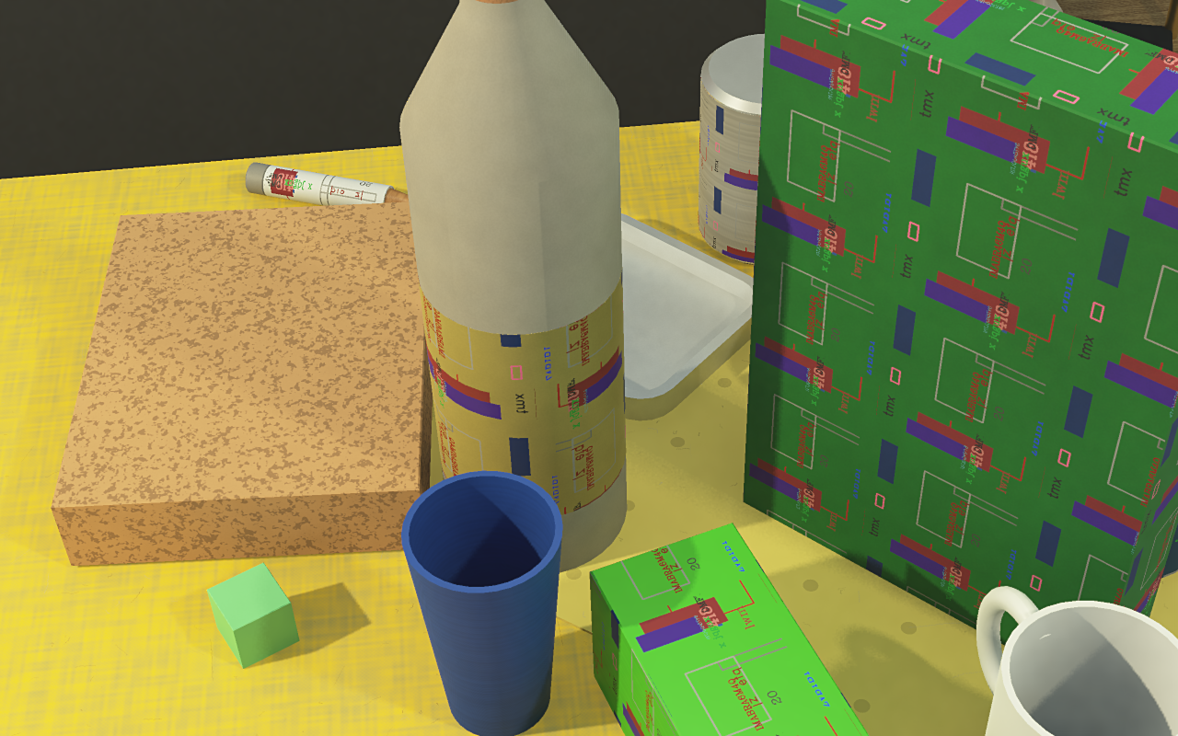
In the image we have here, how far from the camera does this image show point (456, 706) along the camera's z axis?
0.776 m

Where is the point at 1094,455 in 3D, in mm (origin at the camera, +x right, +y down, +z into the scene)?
(199, 35, 705)

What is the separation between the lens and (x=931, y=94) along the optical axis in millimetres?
654

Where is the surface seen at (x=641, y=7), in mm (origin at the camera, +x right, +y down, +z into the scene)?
(39, -267, 1328)

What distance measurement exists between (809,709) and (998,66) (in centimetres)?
25.5

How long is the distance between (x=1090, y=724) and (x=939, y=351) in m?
0.173

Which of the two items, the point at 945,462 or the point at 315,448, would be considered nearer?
the point at 945,462

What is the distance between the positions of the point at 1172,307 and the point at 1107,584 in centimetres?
15.2

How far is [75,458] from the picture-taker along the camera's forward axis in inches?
33.50

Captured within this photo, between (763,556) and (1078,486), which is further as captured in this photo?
(763,556)

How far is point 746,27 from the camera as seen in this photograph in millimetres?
1349

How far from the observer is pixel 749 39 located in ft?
3.198

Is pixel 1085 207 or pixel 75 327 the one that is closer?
pixel 1085 207

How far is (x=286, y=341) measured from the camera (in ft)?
2.972

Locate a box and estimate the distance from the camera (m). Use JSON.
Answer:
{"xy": [250, 389], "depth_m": 0.881}

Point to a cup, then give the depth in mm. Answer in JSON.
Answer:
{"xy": [495, 622], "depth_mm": 715}

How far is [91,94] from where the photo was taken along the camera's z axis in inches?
52.41

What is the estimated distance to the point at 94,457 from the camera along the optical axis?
85.1cm

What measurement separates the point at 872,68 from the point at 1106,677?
0.880 feet
